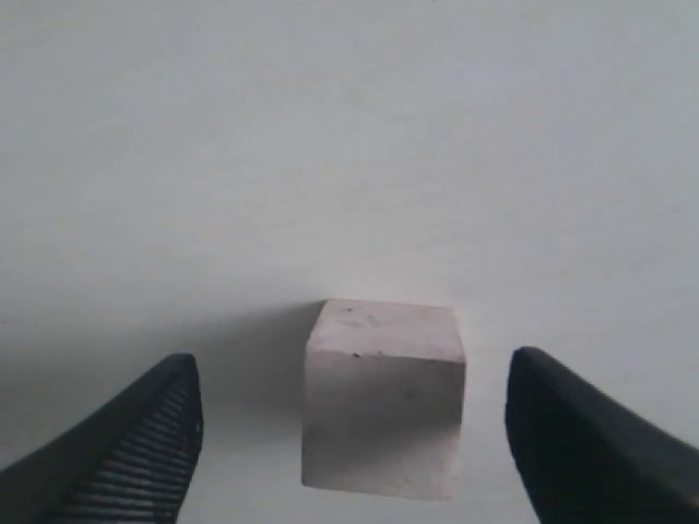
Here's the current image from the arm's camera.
i need the depth for the smallest cube
Answer:
13.5 centimeters
In the real world, how wide is the smallest cube?
Answer:
4.0 centimeters
